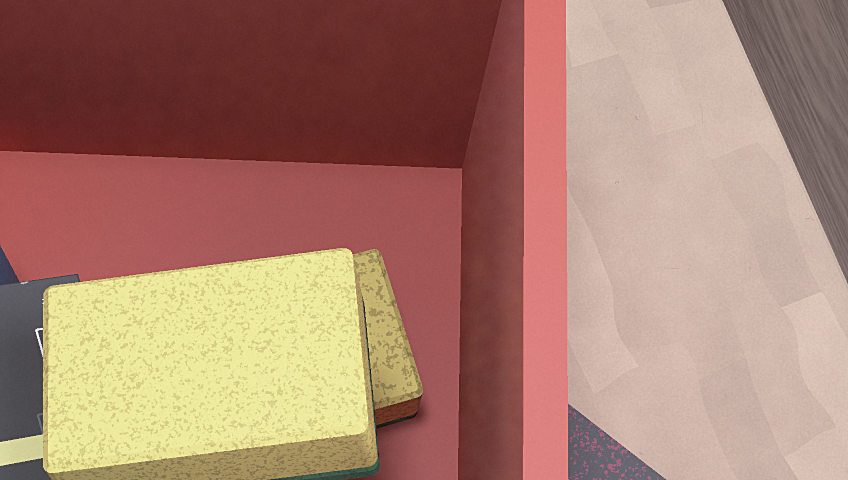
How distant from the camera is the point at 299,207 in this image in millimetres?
709

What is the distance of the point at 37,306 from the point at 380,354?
14.3 cm

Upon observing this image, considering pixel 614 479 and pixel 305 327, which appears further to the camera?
pixel 614 479

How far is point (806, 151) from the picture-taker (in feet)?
5.609

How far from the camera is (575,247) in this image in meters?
0.714

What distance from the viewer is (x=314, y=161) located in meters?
0.713

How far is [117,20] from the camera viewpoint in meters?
0.590

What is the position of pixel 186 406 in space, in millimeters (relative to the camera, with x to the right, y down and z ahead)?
(-65, 45, 499)

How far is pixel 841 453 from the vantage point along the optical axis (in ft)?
2.282

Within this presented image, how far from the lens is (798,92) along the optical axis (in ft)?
5.667

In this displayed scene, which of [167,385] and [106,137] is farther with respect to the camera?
[106,137]

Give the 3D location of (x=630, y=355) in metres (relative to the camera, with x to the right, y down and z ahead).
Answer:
(0.079, 0.044, 0.702)

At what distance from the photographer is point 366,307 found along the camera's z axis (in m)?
0.658

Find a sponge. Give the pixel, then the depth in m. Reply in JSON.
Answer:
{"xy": [211, 374], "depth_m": 0.503}

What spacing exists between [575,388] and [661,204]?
8.3cm

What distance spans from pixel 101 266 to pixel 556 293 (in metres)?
0.270

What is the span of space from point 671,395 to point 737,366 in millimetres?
29

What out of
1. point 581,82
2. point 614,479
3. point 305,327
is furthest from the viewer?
point 581,82
